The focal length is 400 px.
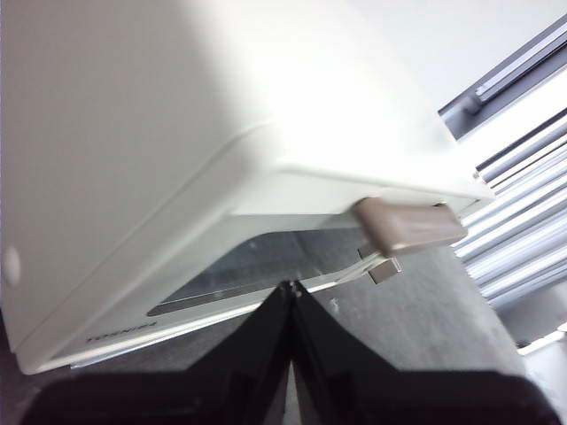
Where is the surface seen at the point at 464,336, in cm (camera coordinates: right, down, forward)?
(30.8, 21.8, 71.5)

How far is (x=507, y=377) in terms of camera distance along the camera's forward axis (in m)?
0.06

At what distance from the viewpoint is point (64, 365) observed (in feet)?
0.70

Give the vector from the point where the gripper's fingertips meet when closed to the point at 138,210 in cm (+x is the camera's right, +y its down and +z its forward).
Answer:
(-5.3, -3.1, 1.4)

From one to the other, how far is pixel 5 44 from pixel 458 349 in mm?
696

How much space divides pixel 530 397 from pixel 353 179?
0.11 metres

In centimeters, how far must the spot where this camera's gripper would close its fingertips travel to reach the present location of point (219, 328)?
23.4

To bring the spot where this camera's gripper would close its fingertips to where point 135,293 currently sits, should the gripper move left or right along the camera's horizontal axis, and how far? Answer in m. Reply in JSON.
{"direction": "left", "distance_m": 0.062}

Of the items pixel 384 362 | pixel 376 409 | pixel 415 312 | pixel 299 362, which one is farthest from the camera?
pixel 415 312

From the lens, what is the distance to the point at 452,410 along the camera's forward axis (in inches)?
2.00

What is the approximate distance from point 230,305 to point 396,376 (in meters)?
0.26

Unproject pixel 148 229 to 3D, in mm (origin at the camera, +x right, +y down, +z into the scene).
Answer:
(-48, 6, 137)

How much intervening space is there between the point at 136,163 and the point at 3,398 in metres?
0.17

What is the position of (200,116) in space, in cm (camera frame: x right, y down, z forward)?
(-2.7, -2.9, 12.1)

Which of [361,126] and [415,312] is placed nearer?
[361,126]

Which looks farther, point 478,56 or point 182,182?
point 478,56

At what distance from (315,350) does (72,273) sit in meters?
0.12

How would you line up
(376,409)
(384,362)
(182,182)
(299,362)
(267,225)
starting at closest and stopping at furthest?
1. (376,409)
2. (384,362)
3. (299,362)
4. (182,182)
5. (267,225)

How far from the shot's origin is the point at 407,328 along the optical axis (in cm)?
57.5

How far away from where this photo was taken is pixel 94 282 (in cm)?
15.6

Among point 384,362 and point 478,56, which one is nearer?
point 384,362

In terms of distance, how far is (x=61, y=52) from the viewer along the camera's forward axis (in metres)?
0.16

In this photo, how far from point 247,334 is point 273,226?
0.240 ft

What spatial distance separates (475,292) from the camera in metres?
0.91

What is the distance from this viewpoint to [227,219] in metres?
0.13

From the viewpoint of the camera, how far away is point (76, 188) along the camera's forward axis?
0.16 meters

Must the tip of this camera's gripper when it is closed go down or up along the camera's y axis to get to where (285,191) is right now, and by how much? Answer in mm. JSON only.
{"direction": "up", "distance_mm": 37}
